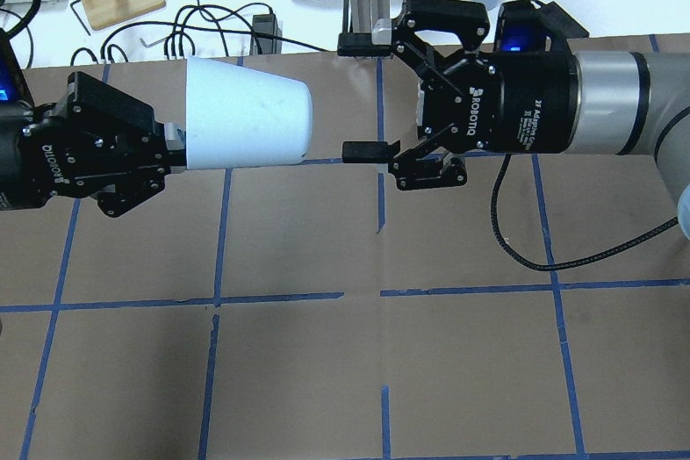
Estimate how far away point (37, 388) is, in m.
0.858
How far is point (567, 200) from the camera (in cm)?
93.5
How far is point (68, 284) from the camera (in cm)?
91.5
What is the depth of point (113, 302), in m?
0.902
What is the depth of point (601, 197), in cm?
93.2
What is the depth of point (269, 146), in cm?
43.1
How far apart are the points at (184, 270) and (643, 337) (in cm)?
66.1
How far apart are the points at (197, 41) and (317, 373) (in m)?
0.764
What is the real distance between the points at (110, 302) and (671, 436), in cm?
79.3
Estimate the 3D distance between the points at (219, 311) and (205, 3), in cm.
73.0
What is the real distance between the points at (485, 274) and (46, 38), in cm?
102.6
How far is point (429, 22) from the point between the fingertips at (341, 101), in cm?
9.3
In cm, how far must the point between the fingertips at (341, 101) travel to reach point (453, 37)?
9.9
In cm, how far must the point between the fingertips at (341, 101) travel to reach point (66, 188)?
21.6
